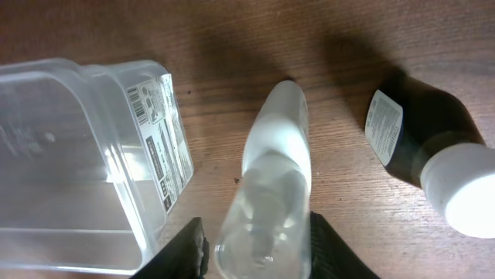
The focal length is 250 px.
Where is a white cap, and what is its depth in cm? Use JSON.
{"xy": [458, 173], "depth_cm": 8.8}
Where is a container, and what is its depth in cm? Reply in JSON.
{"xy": [97, 165], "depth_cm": 25.9}
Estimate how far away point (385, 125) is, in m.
0.143
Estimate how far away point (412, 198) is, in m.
0.207
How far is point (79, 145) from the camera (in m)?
0.253
